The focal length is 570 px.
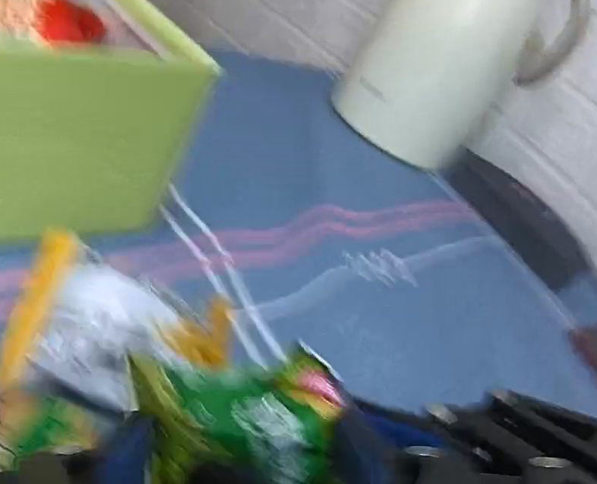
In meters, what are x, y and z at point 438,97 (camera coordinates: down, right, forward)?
(-0.133, 0.128, 0.496)

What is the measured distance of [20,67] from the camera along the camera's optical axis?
17.4cm

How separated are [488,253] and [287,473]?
369 millimetres

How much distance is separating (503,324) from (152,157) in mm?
268

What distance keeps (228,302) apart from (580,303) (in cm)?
36.9

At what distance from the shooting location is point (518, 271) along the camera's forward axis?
1.529 feet

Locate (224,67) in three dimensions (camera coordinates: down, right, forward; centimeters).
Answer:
(-16.5, -6.7, 51.3)

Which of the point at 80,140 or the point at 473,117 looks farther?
the point at 473,117

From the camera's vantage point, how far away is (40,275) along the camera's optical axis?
0.198 meters

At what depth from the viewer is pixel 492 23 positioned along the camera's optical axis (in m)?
0.458

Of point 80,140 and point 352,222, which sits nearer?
point 80,140

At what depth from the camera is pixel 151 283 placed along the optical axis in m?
0.249

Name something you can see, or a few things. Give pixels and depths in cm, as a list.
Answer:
- cream jug (443, 48): 47.4 cm
- yellow-white packet (86, 313): 18.3 cm
- green pea packet (238, 427): 13.6 cm

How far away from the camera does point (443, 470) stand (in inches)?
3.66

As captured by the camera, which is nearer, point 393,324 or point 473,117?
point 393,324

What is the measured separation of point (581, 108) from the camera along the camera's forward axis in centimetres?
51.1

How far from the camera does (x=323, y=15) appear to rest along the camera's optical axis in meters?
0.744

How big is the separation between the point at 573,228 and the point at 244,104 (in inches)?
13.43
